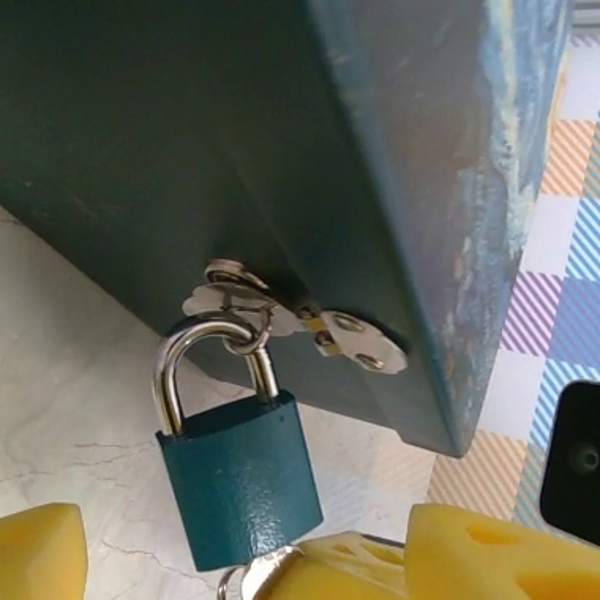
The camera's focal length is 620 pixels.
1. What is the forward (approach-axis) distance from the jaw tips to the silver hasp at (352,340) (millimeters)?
18 mm
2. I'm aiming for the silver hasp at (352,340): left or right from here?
right
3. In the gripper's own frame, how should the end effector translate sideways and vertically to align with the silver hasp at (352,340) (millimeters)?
right: 17 mm; up: 24 mm
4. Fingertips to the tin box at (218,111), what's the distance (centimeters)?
6.3 cm
